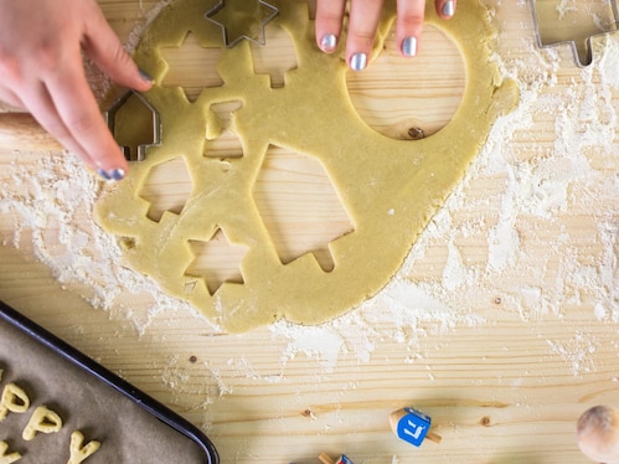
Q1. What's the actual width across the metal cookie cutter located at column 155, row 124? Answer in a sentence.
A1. It's about 30 millimetres across.

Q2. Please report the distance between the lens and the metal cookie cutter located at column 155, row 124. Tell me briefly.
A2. About 593 millimetres.

